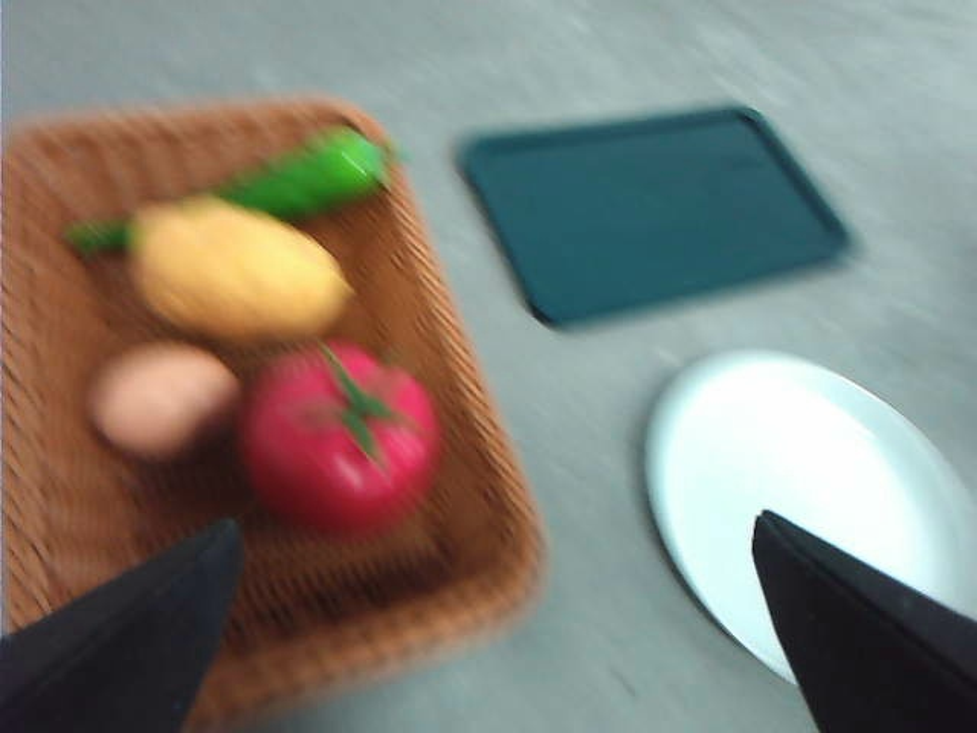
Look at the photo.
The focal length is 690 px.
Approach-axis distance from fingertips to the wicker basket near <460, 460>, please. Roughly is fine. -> 18 centimeters
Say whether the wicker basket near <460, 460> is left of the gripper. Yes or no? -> yes
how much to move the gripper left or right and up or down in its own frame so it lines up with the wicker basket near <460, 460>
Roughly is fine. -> left: 2 centimeters; down: 8 centimeters
